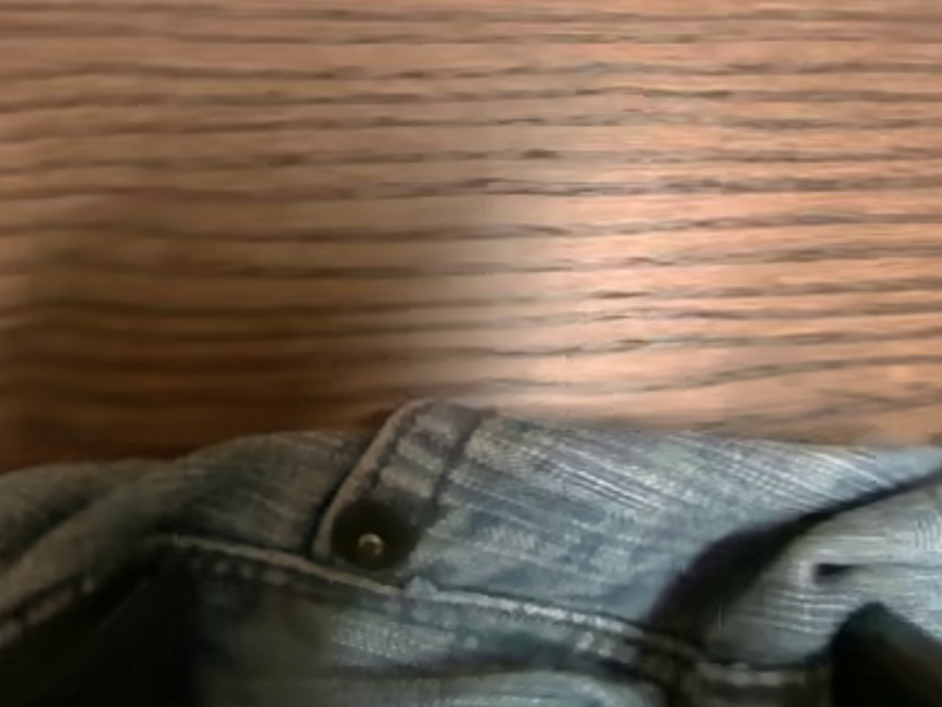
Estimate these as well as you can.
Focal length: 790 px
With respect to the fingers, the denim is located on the right.
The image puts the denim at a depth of 0.099 metres.
